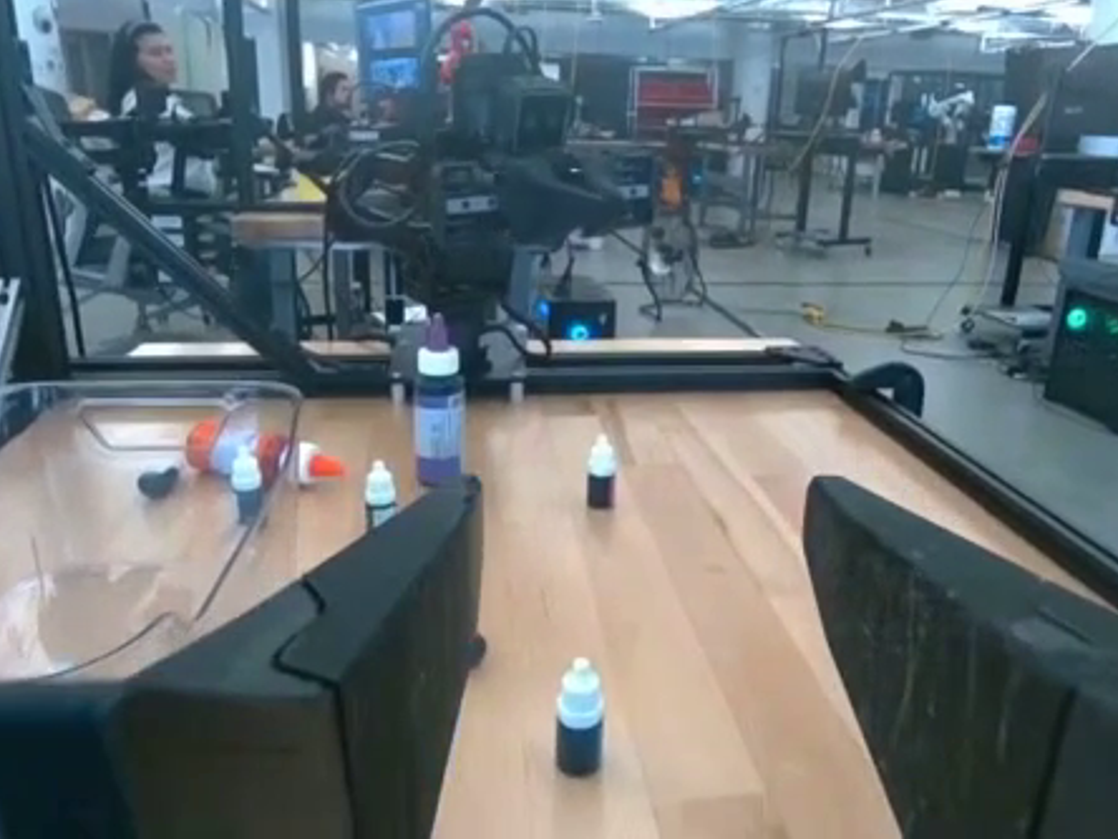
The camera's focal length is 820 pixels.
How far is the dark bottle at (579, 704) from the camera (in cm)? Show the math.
Real size ≈ 4.8 cm
Edges: (579, 658), (579, 777)
Size in the image = 777 - 658 = 119 px
Distance = focal length · real size / size in the image = 820 · 4.8 / 119 = 33.1 cm
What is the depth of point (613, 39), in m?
4.541
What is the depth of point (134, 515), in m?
0.520
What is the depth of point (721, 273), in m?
4.517
